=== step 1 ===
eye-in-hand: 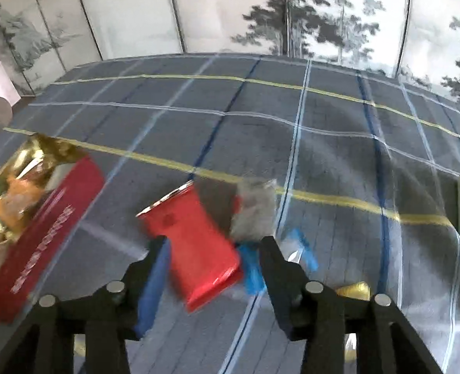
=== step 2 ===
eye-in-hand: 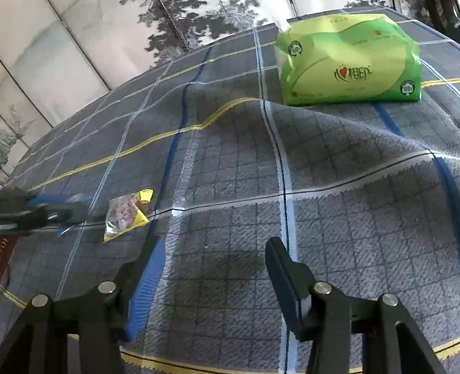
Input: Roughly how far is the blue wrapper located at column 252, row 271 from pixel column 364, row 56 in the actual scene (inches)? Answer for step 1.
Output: approx. 38.4 inches
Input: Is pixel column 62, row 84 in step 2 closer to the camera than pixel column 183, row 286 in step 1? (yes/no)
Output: no
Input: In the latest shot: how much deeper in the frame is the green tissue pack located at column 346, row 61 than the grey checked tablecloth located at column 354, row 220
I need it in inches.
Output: approx. 1.2 inches
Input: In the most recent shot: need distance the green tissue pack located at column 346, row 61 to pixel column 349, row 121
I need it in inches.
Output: approx. 2.2 inches
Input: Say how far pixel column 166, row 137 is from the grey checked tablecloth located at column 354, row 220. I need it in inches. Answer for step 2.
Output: approx. 8.2 inches
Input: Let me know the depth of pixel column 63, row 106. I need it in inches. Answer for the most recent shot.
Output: approx. 42.1 inches
